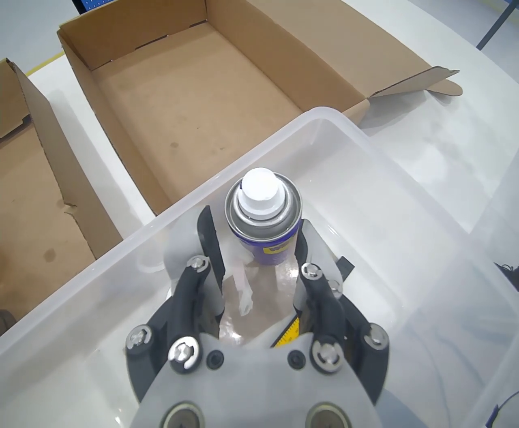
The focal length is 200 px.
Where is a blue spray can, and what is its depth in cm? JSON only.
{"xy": [263, 226], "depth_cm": 9.7}
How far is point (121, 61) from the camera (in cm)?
26.9
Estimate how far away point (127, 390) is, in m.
0.16
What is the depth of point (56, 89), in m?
0.25
